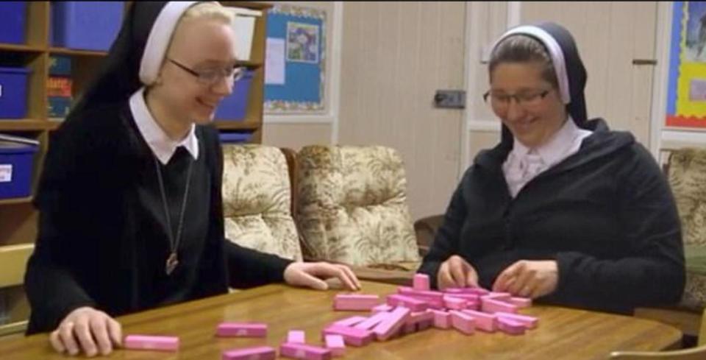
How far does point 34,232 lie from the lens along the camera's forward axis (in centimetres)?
378

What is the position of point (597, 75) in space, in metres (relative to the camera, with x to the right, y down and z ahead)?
(1.22, -0.52, 5.16)

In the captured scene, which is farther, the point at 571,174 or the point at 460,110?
the point at 460,110

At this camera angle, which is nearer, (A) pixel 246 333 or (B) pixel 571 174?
(A) pixel 246 333

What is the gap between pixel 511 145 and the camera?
8.14 ft

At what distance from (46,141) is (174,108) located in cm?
191

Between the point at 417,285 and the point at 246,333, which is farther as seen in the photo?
the point at 417,285

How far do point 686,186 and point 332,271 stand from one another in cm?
177

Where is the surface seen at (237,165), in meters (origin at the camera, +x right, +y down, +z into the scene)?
(-0.39, -0.05, 3.50)

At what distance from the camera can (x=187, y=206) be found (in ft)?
6.98

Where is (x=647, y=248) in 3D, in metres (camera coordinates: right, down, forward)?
(0.65, 0.15, 2.28)

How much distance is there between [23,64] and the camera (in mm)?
3834

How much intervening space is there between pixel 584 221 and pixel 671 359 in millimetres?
896

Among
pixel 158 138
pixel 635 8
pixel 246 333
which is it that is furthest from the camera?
pixel 635 8

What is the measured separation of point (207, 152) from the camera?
2.25 meters

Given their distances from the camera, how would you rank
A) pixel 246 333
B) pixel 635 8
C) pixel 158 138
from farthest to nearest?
pixel 635 8 → pixel 158 138 → pixel 246 333

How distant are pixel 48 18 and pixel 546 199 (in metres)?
2.25

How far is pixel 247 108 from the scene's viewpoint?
475cm

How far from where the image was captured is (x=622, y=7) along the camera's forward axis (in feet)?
16.6

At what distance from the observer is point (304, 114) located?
18.6 ft

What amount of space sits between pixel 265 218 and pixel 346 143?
2379mm

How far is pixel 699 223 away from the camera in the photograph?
11.3 ft

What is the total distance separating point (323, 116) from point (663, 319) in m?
3.17
